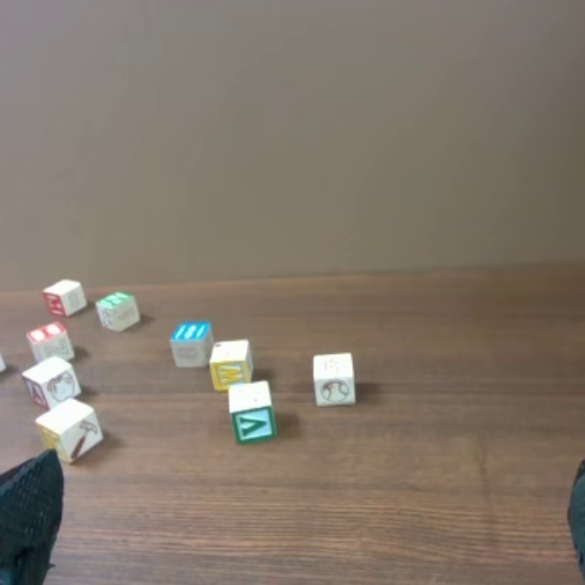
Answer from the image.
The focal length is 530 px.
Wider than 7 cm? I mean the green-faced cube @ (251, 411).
No

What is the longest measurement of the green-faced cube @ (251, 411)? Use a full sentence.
Lengthwise, the green-faced cube @ (251, 411) comes in at around 4.0 cm.

